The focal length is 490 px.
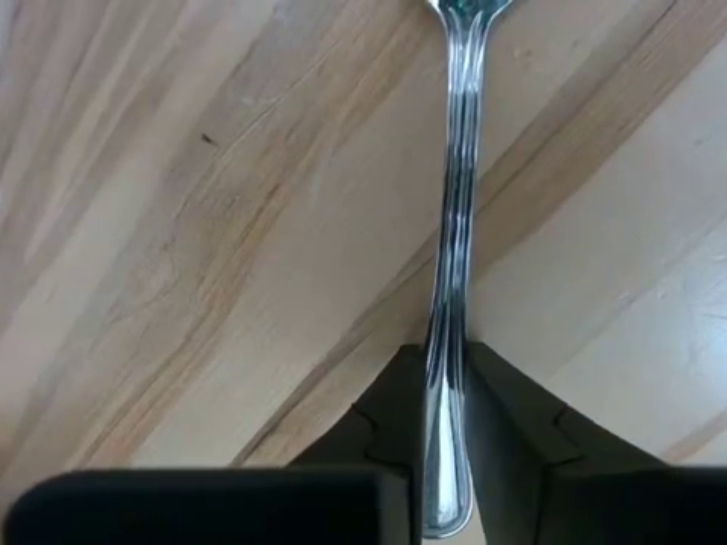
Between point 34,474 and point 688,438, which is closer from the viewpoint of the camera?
point 688,438

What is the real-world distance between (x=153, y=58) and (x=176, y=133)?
0.013 m

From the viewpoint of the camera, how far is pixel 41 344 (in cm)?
12.0

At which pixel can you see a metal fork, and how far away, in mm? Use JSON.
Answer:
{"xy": [455, 227], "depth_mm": 99}

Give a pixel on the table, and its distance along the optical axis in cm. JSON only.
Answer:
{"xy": [143, 227], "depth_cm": 10.6}

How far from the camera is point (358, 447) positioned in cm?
6.2

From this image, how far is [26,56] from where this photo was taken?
9.4 centimetres

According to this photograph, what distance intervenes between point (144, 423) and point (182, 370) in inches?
0.82

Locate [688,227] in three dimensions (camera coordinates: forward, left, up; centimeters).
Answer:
(9.6, -6.7, 0.9)

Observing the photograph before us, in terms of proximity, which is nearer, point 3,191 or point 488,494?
point 488,494

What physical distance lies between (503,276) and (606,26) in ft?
0.164

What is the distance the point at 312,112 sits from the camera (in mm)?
93

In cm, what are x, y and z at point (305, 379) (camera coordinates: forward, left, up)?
(11.8, 1.4, -2.5)

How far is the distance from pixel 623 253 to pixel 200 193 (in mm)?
88

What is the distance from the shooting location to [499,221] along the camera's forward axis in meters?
0.098

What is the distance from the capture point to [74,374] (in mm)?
123

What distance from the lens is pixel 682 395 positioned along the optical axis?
11.2 cm

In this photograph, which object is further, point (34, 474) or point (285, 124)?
point (34, 474)

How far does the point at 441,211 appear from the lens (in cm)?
9.8
